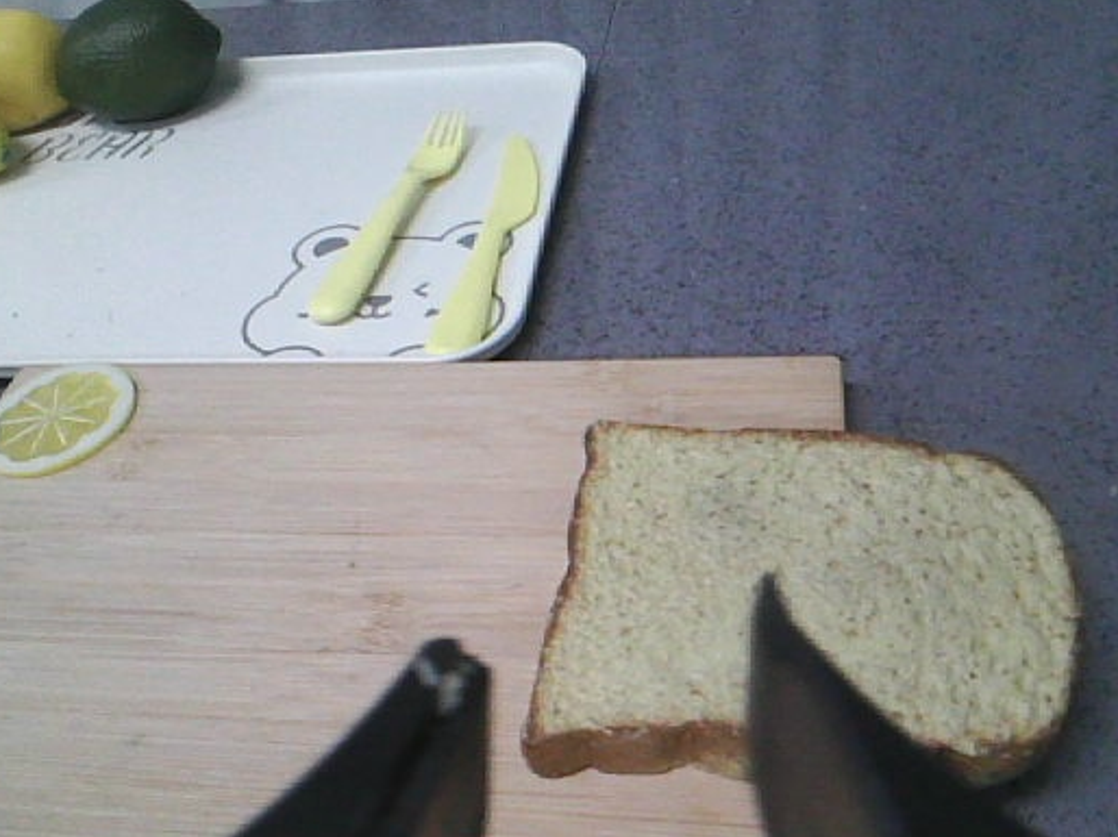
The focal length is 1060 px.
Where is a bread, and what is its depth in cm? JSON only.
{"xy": [914, 559], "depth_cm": 29.8}
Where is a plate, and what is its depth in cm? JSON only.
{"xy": [175, 240], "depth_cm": 51.5}
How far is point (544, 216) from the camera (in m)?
0.476
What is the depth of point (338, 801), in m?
0.082
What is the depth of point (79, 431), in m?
0.398
